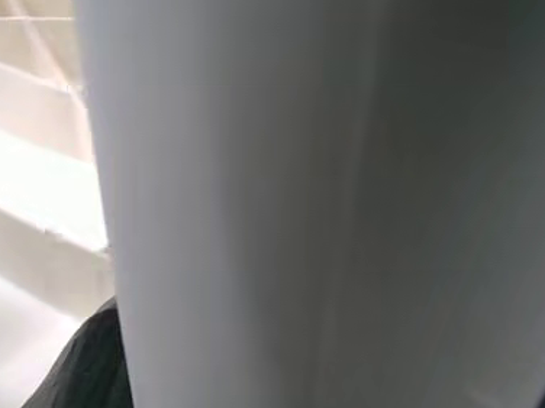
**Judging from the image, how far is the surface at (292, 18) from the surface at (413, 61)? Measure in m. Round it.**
about 0.01 m

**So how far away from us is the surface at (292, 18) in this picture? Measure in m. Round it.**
about 0.05 m

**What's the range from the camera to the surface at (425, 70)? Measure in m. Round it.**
about 0.05 m

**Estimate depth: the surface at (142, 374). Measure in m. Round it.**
about 0.06 m

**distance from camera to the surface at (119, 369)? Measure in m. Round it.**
about 0.06 m

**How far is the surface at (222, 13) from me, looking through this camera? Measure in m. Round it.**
about 0.05 m

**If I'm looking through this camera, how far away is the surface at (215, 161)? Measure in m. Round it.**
about 0.05 m

